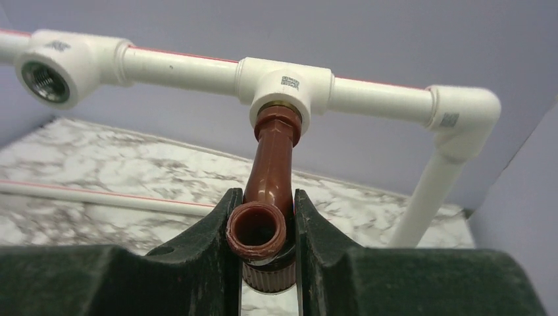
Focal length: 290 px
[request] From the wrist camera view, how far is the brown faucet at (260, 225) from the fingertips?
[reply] 4.1 centimetres
